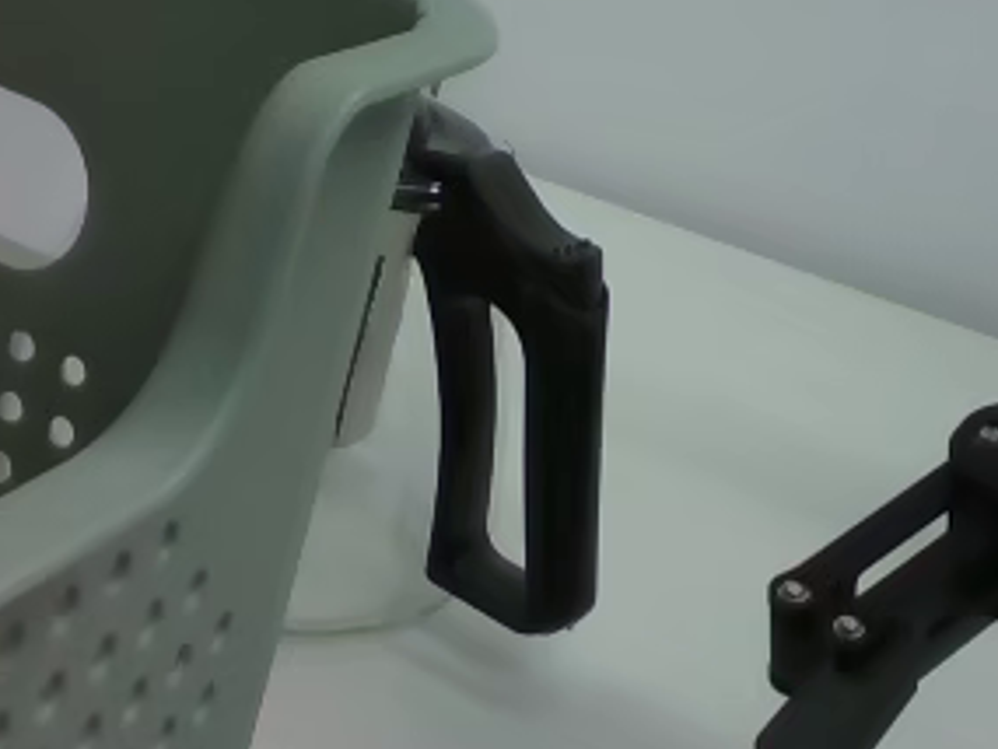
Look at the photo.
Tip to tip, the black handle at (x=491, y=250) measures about 4.2 inches.
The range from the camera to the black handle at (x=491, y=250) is 18.2 inches.
